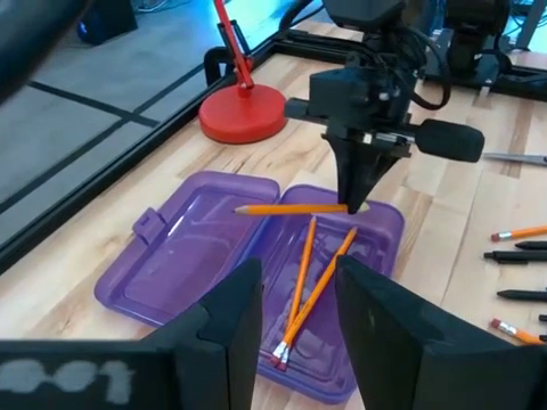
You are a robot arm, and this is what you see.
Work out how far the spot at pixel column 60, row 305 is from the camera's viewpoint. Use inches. approx. 15.3 in
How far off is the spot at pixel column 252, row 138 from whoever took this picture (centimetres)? approx. 56.9 cm
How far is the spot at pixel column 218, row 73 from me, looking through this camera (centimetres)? approx. 76.4 cm
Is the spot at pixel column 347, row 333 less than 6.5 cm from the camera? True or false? false
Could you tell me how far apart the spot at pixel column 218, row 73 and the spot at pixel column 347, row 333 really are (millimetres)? approx. 748 mm
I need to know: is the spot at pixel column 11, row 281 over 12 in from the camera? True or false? true
